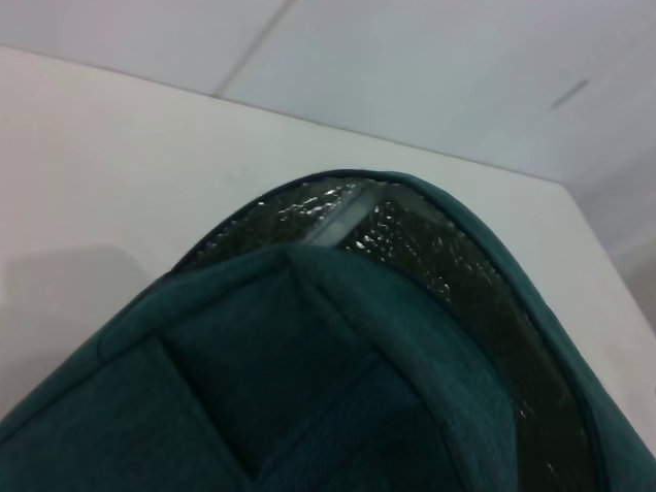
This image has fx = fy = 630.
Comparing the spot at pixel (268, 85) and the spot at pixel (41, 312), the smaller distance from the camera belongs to the spot at pixel (41, 312).
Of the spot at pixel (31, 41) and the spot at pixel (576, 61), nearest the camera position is the spot at pixel (31, 41).
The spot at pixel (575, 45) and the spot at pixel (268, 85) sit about 29.1 cm from each other.
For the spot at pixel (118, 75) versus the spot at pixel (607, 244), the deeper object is the spot at pixel (607, 244).
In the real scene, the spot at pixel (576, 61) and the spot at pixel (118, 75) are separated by 42.1 cm, point to point.
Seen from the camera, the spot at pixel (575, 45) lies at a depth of 58.0 cm.
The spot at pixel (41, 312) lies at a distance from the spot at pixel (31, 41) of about 17.8 cm.
